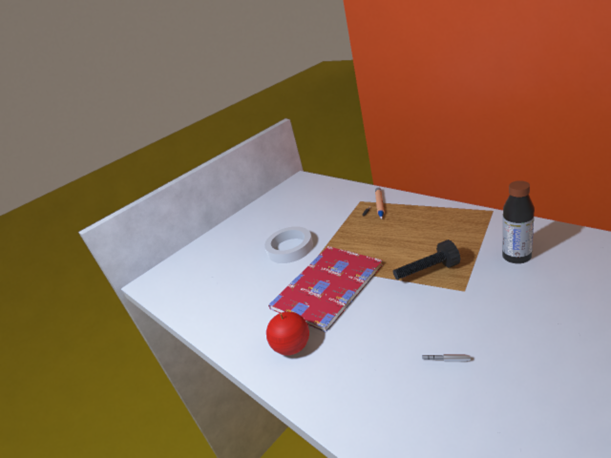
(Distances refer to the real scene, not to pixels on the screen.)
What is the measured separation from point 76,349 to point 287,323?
195.4cm

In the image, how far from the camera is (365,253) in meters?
0.866

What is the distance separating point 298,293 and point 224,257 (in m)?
0.258

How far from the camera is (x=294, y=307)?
2.498 ft

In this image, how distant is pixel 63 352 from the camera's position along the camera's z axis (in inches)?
85.86

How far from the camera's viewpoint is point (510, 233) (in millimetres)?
716

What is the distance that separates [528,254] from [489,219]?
147 millimetres

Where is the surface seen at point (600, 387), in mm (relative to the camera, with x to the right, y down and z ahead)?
(365, 196, 527)

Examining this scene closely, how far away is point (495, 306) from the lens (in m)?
0.672

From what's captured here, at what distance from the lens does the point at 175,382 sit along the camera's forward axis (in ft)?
3.722

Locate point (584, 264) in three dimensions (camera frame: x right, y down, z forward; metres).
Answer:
(0.460, 0.059, 0.703)

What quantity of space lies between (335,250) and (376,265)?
10.5cm

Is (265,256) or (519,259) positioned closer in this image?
(519,259)

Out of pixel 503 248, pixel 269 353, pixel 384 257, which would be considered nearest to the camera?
pixel 269 353

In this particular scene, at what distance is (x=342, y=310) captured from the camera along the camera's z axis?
2.427 ft

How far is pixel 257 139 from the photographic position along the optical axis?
3.751 ft
